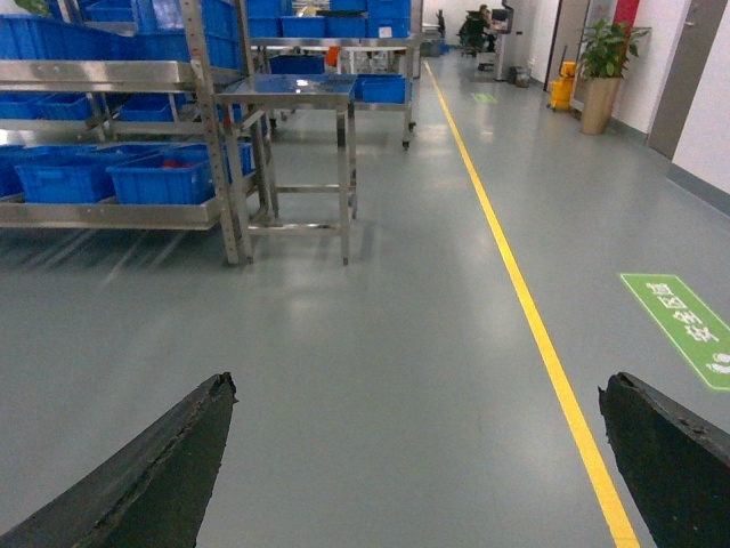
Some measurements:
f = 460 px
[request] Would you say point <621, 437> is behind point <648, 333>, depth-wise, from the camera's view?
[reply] No
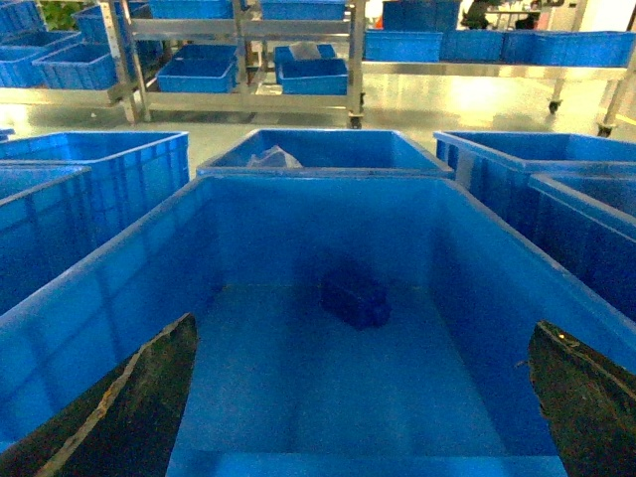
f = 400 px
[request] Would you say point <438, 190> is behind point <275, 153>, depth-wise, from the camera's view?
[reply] No
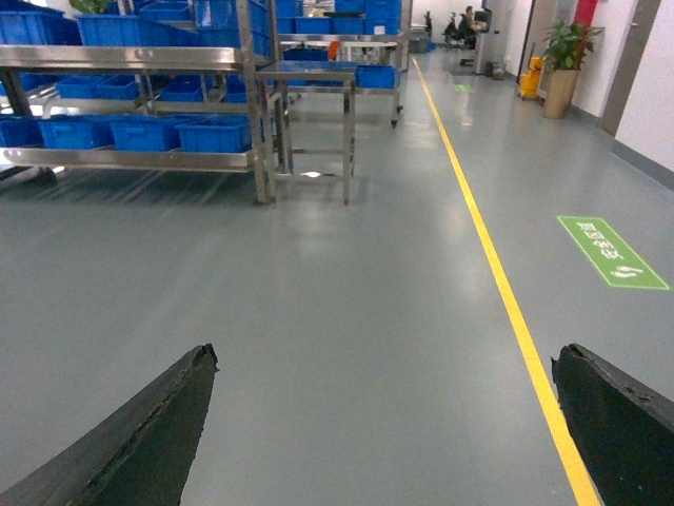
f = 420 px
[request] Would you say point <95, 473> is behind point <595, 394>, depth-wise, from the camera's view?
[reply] No
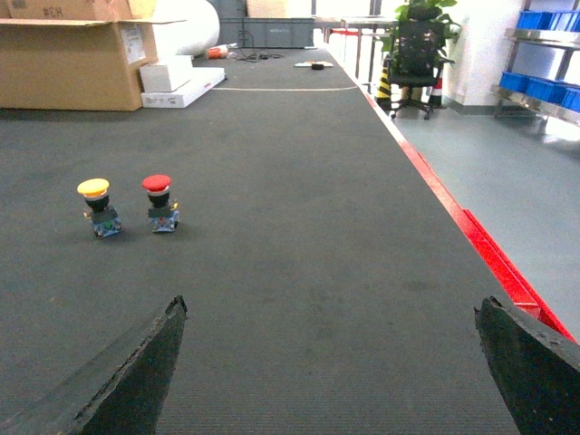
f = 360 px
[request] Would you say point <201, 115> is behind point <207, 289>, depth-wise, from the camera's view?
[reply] Yes
